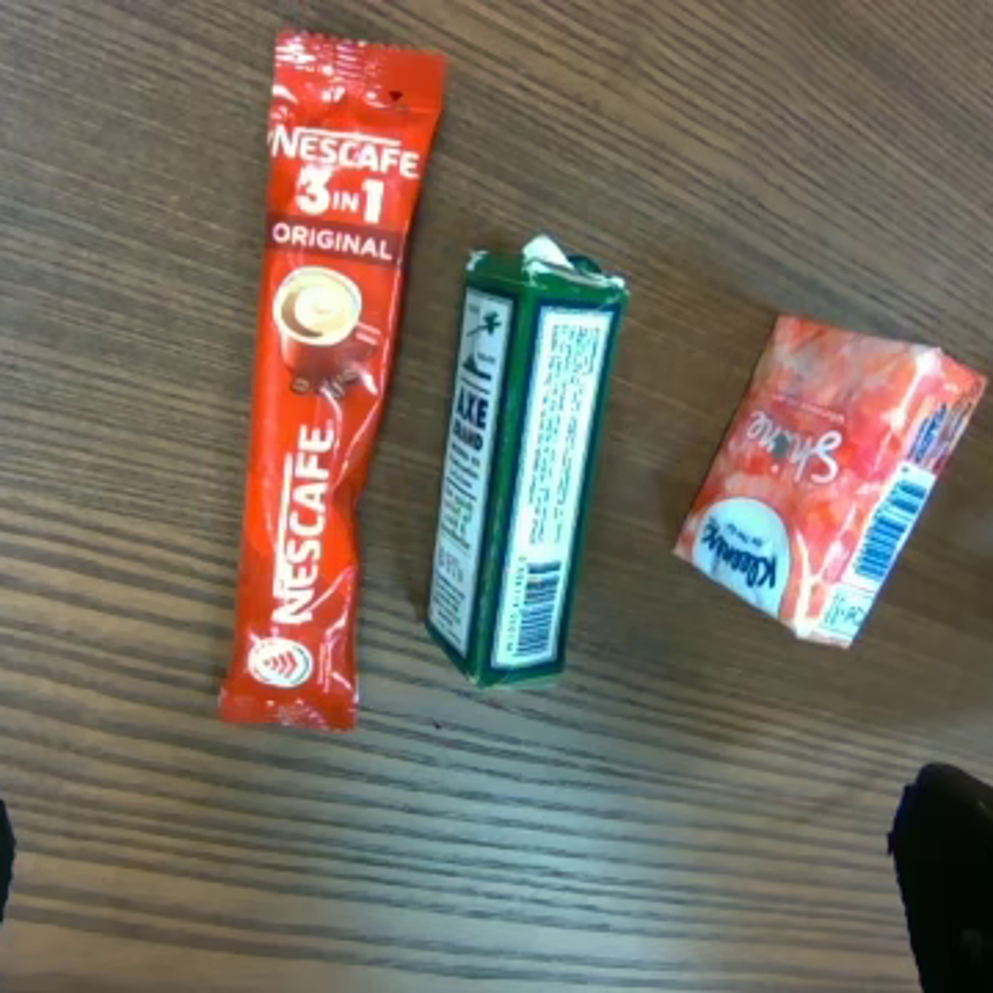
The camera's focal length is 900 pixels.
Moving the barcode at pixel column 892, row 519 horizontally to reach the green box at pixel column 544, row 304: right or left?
left
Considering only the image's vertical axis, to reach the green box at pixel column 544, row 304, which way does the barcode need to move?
up
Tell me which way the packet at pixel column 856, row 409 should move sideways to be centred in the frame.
left
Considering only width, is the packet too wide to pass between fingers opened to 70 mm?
no
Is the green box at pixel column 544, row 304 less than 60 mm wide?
yes
